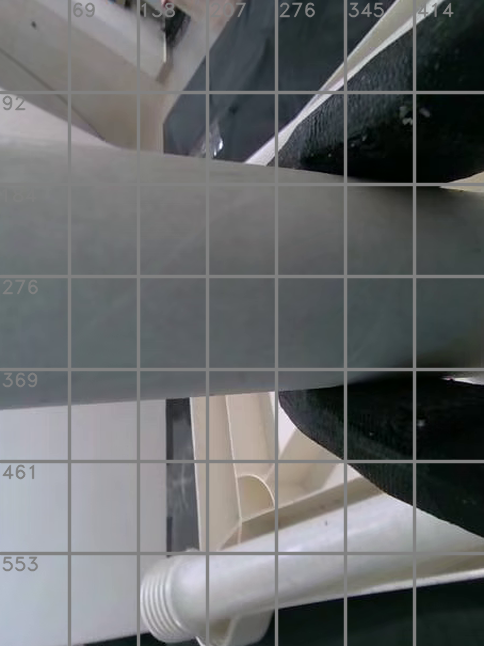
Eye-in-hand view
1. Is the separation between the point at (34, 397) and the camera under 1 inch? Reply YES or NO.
NO.
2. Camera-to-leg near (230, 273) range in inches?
2.2
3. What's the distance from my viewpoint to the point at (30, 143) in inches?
2.3
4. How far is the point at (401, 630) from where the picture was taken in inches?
9.2
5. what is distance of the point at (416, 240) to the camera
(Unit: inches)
2.6
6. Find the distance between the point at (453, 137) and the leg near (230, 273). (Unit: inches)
1.5
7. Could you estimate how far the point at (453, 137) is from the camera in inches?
2.4
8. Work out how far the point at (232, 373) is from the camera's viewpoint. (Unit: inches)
2.5
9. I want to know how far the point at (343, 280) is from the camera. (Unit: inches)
2.4
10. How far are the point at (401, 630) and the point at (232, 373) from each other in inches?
9.9
